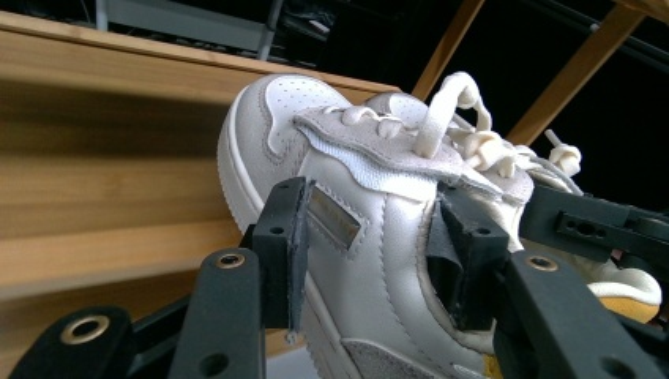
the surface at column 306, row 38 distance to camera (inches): 86.0
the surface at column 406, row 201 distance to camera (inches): 3.6
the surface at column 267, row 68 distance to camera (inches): 13.7
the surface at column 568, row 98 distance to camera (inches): 11.3
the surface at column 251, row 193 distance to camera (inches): 4.8
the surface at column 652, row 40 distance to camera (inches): 34.1
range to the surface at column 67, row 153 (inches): 7.1
